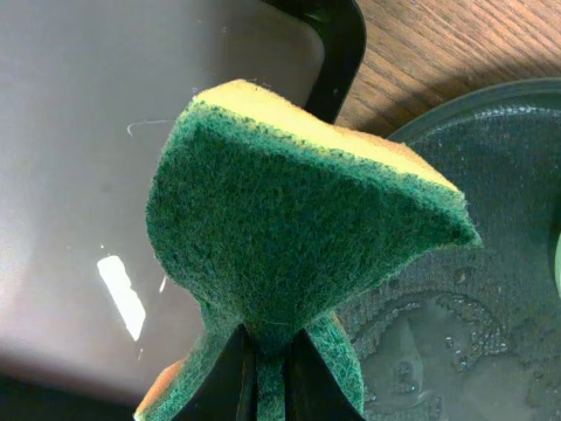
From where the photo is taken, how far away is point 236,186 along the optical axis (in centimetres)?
7.2

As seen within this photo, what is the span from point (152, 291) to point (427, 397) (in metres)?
0.214

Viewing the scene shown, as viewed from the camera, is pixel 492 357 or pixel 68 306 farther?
pixel 492 357

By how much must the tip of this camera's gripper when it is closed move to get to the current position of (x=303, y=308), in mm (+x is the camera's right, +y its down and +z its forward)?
(9, -13, -14)

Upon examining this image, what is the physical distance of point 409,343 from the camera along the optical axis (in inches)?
10.58

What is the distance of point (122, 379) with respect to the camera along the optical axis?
0.765ft

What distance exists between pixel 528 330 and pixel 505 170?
0.127 m

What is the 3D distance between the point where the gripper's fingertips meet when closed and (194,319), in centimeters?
15.1

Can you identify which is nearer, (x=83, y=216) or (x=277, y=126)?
(x=277, y=126)

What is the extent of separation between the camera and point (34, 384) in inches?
8.78

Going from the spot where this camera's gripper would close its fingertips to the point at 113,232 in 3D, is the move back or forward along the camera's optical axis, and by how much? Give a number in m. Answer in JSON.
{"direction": "forward", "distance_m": 0.118}

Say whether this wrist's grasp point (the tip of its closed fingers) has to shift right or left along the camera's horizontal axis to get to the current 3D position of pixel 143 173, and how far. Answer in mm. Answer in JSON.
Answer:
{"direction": "left", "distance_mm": 73}

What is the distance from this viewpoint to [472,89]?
0.787 feet

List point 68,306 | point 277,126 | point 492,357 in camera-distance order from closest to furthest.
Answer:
point 277,126
point 68,306
point 492,357

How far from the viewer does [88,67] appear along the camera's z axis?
19.3 cm

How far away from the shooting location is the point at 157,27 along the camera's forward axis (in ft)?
0.640

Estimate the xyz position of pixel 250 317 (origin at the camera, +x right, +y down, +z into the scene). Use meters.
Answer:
(-0.007, 0.023, 0.083)

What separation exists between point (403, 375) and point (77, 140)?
262 millimetres

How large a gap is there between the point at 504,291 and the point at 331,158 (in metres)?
0.263

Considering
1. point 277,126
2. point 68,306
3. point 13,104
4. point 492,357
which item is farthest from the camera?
point 492,357

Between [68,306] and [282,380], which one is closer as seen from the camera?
[282,380]

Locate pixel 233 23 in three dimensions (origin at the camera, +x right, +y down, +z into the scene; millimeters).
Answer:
(-25, -100, 202)

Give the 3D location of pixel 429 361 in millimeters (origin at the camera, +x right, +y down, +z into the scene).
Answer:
(107, 109, 276)

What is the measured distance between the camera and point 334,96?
19.6cm

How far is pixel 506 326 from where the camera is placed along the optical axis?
282 millimetres

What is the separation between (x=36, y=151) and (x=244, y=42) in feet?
0.412

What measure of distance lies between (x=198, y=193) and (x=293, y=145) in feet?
0.069
